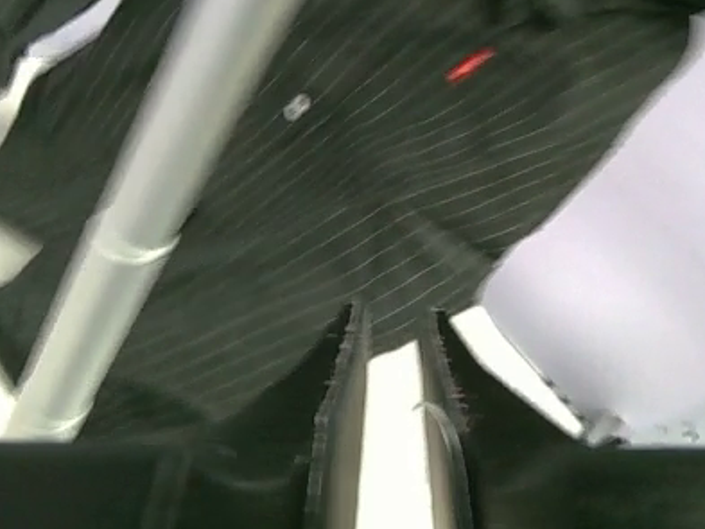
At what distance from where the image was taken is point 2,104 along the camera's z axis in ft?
2.373

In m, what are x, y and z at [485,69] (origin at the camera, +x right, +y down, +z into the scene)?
(0.079, -0.117, 0.400)

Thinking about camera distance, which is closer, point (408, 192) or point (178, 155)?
point (178, 155)

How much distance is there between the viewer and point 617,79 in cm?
38.6

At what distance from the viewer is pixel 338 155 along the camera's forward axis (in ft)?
1.451

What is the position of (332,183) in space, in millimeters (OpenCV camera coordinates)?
(-13, -53, 447)

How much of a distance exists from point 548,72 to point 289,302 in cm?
22.1

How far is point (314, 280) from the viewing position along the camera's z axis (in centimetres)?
46.2

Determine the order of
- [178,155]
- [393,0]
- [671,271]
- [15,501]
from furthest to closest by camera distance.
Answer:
[671,271] > [393,0] > [178,155] > [15,501]

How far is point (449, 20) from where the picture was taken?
0.396 m

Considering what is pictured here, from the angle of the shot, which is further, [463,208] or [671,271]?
[671,271]

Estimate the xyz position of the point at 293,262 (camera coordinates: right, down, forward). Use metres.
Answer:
(-0.039, -0.002, 0.464)

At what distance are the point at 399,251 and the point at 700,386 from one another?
0.626 m

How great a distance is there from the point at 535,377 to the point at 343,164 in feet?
1.876

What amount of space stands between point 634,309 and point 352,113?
0.616 m

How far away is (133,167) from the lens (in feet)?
0.633

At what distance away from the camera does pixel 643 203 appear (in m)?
0.858

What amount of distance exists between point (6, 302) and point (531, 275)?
26.62 inches

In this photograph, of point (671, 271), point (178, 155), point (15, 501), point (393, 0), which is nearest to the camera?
point (15, 501)

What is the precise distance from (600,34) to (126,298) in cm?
30.1

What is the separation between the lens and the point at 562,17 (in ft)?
1.221

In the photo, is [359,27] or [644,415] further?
[644,415]

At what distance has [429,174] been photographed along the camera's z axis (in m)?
0.425
